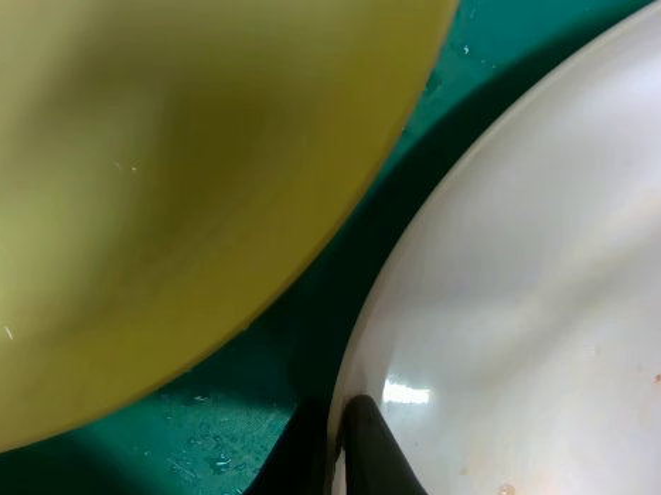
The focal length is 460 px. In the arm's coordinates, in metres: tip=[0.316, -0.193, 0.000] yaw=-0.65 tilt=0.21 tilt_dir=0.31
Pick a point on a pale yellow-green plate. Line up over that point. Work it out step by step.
Pale yellow-green plate: pixel (138, 143)
Going straight down, the gripper lands at: (329, 405)
Gap right in the picture ≈ -0.034 m
Gap up in the picture ≈ 0.055 m
Picture right, in the arm's axes = (cos(yaw), sin(yaw)) = (cos(-0.65), sin(-0.65)) = (0.796, -0.605)
Picture up, in the arm's axes = (-sin(yaw), cos(yaw)) = (0.605, 0.796)
Move = gap right · picture right + gap up · picture up = -0.034 · (0.796, -0.605) + 0.055 · (0.605, 0.796) = (0.006, 0.064) m
Goal = tip + move = (0.316, -0.193) + (0.006, 0.064) = (0.322, -0.129) m
Distance to move = √(0.006² + 0.064²) = 0.064 m
Already lined up (within 0.02 m)? 0.064 ≥ 0.02, so no
